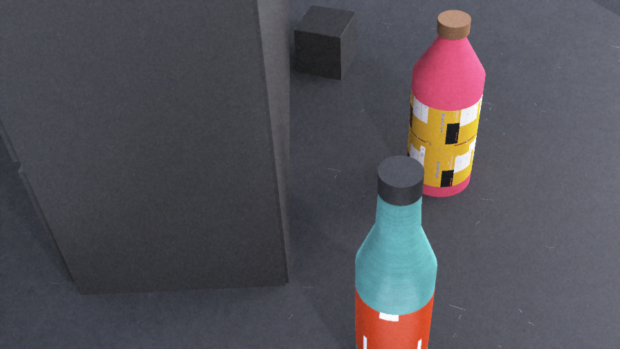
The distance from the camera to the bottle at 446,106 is 673 mm.
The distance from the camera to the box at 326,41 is 883 mm.
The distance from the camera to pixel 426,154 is 723 mm.
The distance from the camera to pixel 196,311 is 666 mm.
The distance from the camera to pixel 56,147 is 555 mm.
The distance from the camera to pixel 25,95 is 520 mm.
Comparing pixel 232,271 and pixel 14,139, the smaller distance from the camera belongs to pixel 14,139.
